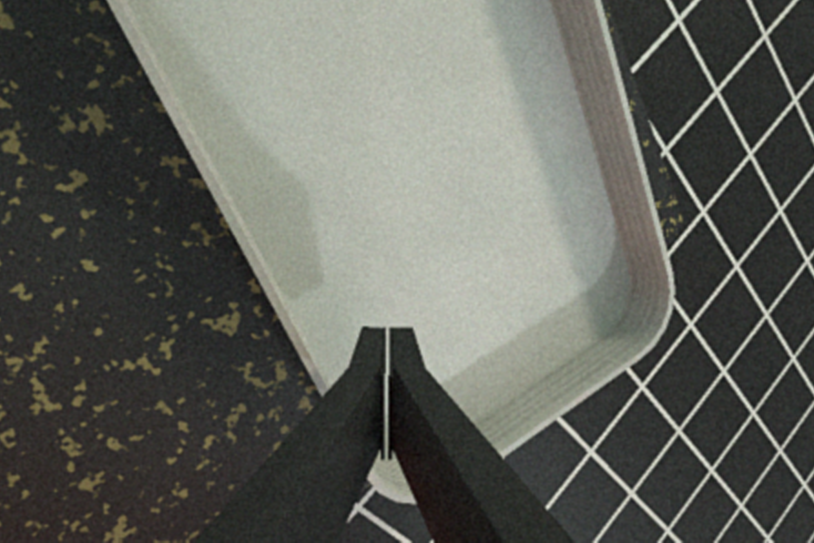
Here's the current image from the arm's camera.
Prompt: Shift the hand to face the point at x=603, y=409: how much over and up or down? Answer in a sentence.
Response: To line the gripper up with the point at x=603, y=409, it should move 9.4 centimeters to the right and 6.2 centimeters down.

Prompt: Okay so which is closer to the fingers, the tray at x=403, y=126 or the point at x=807, y=274? Answer in a sentence.
Response: Between the tray and the point at x=807, y=274, the end effector is closest to the tray.

Prompt: would 10 centimeters of forward travel leave the gripper short of the point at x=603, y=409
Response: No

Prompt: Ignoring left-right and up-down, how far ahead of the fingers along the gripper's pointing direction is the point at x=328, y=42? Answer in a sentence.
Response: Along the gripper's pointing direction, the point at x=328, y=42 lies ahead of the fingertips by 3.6 centimeters.

Prompt: In this picture, the point at x=328, y=42 is left of the gripper or right? Answer in a sentence.
Response: The side of the gripper that the point at x=328, y=42 is on is the left.

Prompt: Up or down relative to the camera picture to get the arm pointing at the point at x=328, y=42? Answer in a sentence.
Response: For the jaws to point directly at the point at x=328, y=42, the camera frame direction is up.

